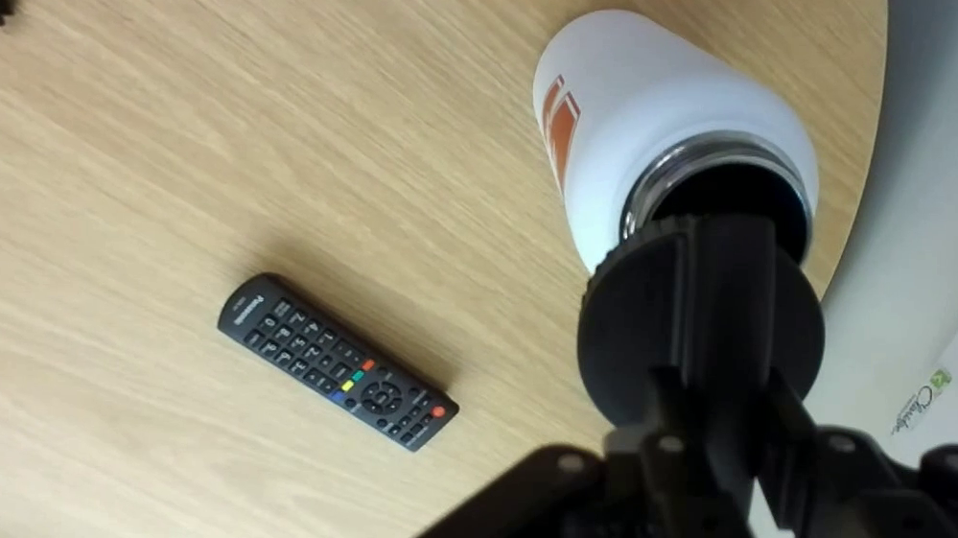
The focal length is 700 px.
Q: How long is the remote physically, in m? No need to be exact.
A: Probably 0.16 metres.
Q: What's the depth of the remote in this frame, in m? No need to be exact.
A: 0.43 metres or so.
